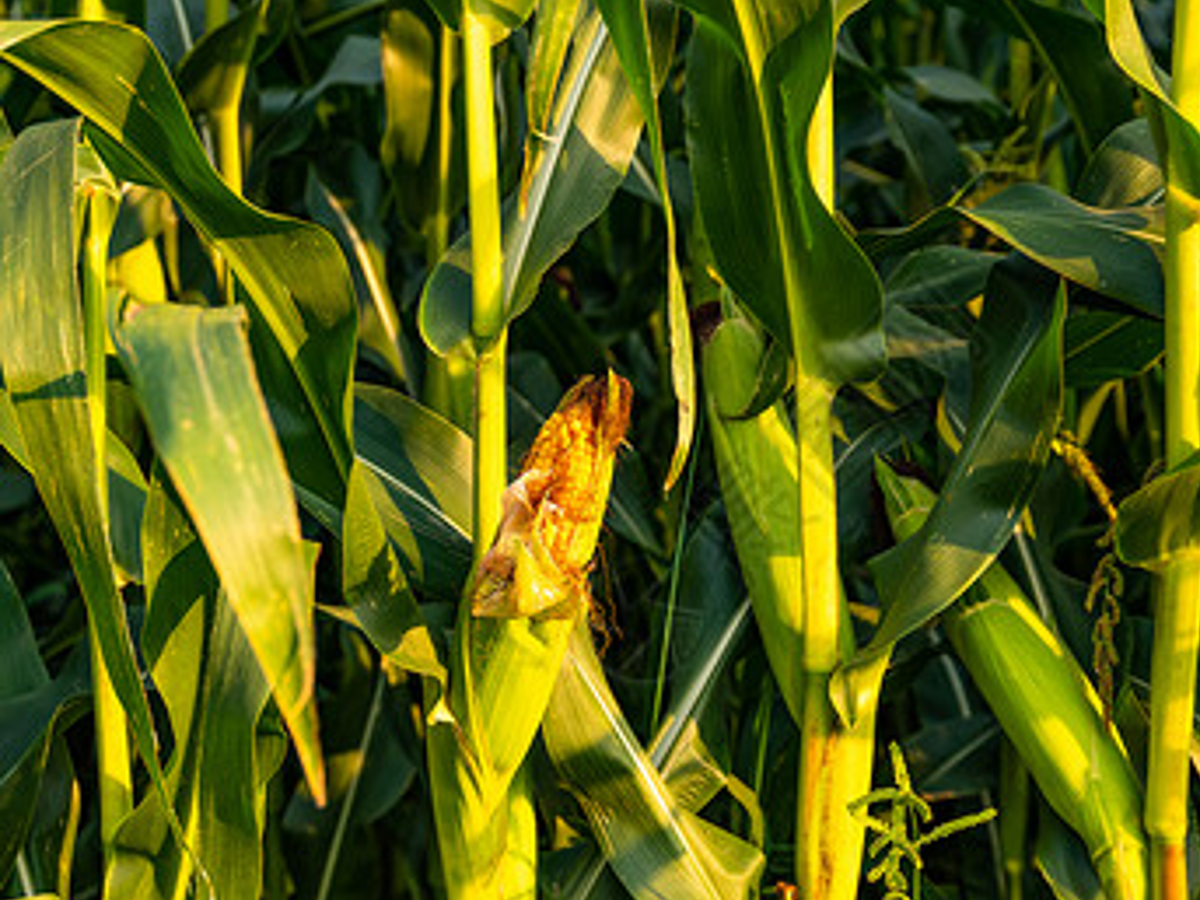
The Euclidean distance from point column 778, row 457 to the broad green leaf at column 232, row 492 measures 45 cm.
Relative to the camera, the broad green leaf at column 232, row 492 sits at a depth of 116 cm.
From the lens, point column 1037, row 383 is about 150 cm away.
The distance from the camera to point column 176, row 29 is 196 cm.
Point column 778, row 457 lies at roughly 153 cm from the camera.
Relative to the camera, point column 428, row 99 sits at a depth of 189 cm.
